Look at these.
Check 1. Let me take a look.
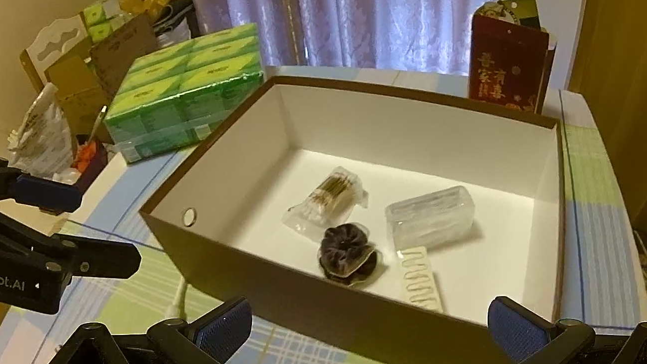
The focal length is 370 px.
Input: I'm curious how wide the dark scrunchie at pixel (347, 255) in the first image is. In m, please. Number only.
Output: 0.056
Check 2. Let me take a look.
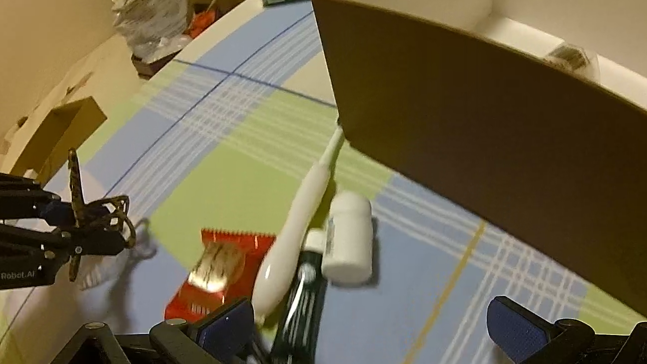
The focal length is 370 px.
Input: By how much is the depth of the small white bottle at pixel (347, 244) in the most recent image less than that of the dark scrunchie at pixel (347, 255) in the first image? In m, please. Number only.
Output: 0.143
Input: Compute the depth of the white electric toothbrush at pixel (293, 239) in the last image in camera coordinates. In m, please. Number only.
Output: 0.206
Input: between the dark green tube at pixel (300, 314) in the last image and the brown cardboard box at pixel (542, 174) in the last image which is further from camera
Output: dark green tube
